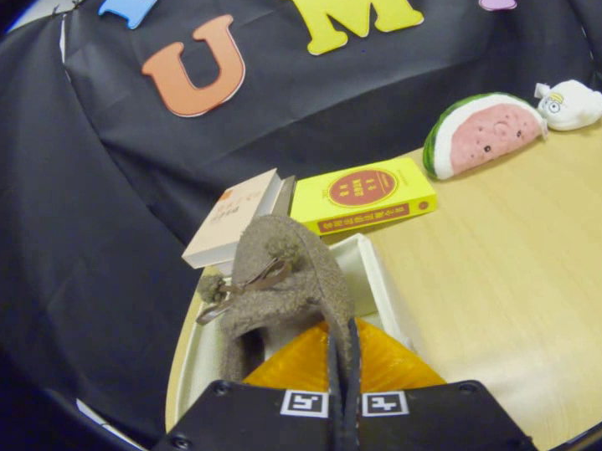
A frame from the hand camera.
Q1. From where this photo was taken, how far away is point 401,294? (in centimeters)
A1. 35.9

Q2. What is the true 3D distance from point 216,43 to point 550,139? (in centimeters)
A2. 95.0

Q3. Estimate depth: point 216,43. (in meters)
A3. 0.587

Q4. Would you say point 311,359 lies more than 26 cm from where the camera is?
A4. no

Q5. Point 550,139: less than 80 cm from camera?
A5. yes

